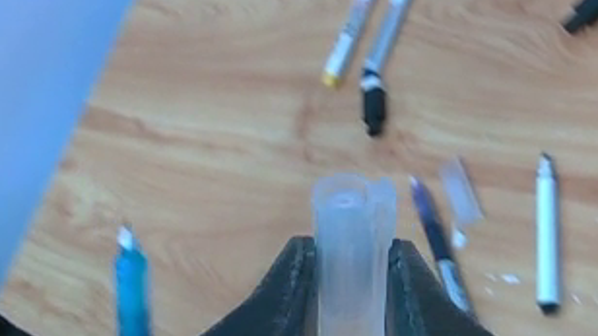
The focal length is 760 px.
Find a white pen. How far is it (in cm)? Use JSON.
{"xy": [548, 185], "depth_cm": 39.3}
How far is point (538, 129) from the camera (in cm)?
41.8
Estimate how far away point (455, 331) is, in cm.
9.7
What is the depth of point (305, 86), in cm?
55.5
